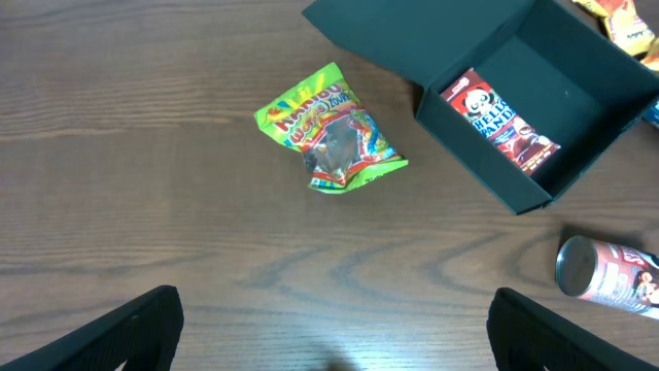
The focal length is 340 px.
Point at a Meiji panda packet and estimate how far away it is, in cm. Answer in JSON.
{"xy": [527, 147], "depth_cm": 38.4}
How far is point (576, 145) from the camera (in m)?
0.43
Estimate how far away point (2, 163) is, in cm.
47.8
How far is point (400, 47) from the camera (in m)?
0.46
